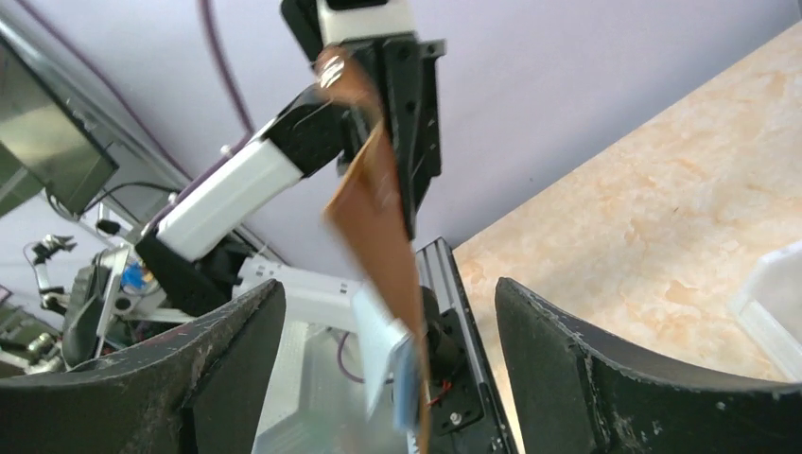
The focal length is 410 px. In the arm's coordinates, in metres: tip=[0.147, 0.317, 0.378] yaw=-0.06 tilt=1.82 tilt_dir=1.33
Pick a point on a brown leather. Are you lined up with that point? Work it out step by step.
Brown leather: at (363, 212)
Spot straight below the gripper: below the image
Gap right in the image ≈ -0.013 m
Gap up in the image ≈ 0.058 m
Image right, in the arm's axes = (cos(yaw), sin(yaw)) = (cos(-0.06), sin(-0.06)) = (0.998, -0.060)
Image up, in the arm's axes = (-sin(yaw), cos(yaw)) = (0.060, 0.998)
Move = gap right * image right + gap up * image up = -0.013 * (0.998, -0.060) + 0.058 * (0.060, 0.998) = (-0.009, 0.059) m
Goal = tip + move = (0.147, 0.317) + (-0.009, 0.059) = (0.138, 0.376) m
Distance to move = sqrt((-0.009)^2 + 0.059^2) = 0.060 m
Lined up (within 0.02 m)? 0.060 >= 0.02, so no
